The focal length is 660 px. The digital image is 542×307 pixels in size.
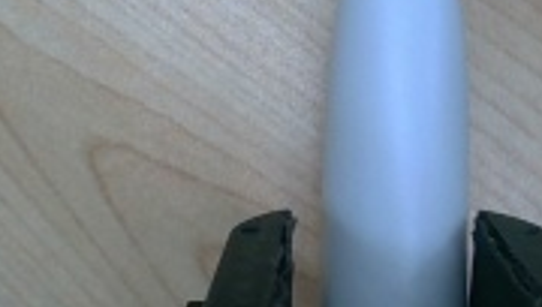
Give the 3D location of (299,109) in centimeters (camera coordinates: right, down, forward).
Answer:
(0.6, -0.8, 12.6)

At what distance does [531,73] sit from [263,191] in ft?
0.184

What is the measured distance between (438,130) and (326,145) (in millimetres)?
16

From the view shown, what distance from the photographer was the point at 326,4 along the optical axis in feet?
0.422

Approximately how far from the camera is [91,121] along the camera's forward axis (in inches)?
5.05

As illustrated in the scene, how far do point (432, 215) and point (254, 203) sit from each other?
0.045m

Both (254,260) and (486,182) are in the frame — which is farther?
(486,182)

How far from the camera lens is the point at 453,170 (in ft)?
0.292

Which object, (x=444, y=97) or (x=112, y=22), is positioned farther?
(x=112, y=22)

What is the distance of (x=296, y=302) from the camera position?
0.109 meters

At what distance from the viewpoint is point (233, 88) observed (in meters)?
0.127

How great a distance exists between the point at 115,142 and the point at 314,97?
1.52 inches

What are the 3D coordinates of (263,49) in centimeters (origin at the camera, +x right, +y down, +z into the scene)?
(-0.1, -2.0, 12.8)

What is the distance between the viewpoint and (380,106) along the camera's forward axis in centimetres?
8.9

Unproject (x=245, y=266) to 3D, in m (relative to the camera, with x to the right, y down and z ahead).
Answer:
(-0.003, 0.014, 0.082)

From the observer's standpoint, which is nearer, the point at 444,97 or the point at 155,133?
the point at 444,97

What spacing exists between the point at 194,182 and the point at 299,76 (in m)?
0.028

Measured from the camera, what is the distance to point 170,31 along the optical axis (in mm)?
130

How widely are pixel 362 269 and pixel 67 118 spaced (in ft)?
0.227

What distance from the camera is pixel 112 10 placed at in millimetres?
131

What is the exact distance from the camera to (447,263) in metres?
0.087
